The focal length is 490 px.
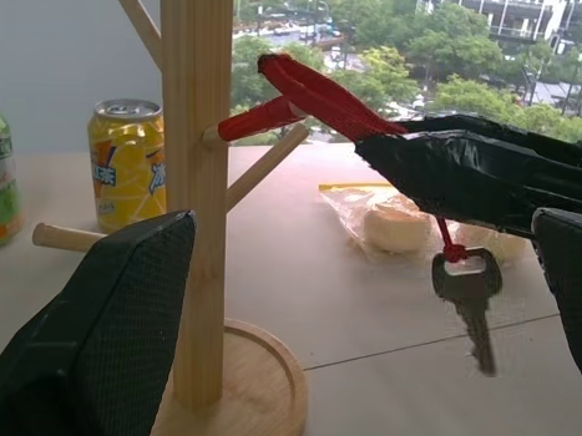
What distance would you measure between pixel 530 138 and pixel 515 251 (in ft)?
1.020

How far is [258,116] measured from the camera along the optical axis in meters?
0.160

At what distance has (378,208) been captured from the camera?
0.440 meters

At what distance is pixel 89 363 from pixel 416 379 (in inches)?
11.71

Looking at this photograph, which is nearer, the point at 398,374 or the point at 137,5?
the point at 137,5

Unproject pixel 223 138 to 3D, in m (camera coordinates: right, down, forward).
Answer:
(-0.024, -0.029, 0.181)

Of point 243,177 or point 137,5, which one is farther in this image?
point 243,177

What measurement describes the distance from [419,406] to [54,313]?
28.3 centimetres

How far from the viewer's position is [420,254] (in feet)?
1.445

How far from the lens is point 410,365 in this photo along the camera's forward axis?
1.100ft

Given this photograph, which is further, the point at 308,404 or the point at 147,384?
the point at 308,404

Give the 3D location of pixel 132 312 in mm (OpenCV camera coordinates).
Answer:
(-23, 13, 73)

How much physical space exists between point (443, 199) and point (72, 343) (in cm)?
10.2

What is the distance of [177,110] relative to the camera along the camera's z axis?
0.614 ft

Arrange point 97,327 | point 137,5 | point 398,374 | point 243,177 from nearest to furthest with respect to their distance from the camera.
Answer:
point 97,327, point 137,5, point 243,177, point 398,374

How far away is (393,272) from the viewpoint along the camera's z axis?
43.9cm

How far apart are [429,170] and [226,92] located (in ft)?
0.298

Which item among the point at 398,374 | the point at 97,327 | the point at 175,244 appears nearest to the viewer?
the point at 97,327

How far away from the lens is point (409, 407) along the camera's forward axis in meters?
0.303

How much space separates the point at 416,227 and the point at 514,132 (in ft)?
0.928

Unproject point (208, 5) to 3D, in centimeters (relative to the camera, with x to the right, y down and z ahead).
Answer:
(-2.9, -7.5, 17.3)

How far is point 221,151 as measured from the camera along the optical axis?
0.647ft

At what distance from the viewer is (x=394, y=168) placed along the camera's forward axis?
0.136m
